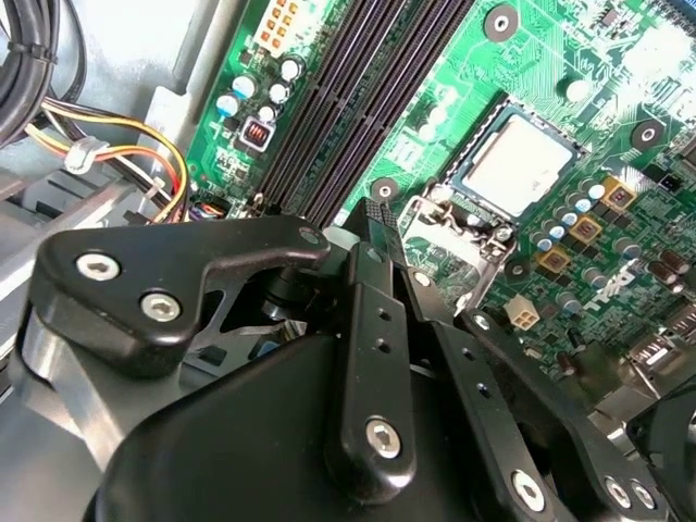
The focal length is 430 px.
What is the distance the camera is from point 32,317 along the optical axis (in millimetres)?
71

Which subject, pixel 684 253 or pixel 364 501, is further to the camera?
pixel 684 253

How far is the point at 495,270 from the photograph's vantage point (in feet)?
0.64

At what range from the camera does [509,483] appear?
0.07 meters

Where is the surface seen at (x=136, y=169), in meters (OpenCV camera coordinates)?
(-0.084, -0.036, 0.171)

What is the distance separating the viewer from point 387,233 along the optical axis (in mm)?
148

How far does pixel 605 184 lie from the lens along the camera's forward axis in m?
0.18

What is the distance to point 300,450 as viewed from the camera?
0.209 ft

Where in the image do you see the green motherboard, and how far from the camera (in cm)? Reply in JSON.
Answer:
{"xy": [566, 65], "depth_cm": 15.7}

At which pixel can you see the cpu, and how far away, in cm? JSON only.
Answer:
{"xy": [521, 163], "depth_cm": 16.9}

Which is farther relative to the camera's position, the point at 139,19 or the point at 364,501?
the point at 139,19

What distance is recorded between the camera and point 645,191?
0.594ft

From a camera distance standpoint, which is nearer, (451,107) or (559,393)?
(559,393)

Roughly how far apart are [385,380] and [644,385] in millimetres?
198

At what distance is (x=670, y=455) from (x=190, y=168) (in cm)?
22.4

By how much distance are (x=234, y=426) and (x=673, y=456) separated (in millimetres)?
181

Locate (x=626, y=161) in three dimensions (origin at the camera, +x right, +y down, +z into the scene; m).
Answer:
(0.115, -0.040, 0.175)

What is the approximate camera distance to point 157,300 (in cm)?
7.2
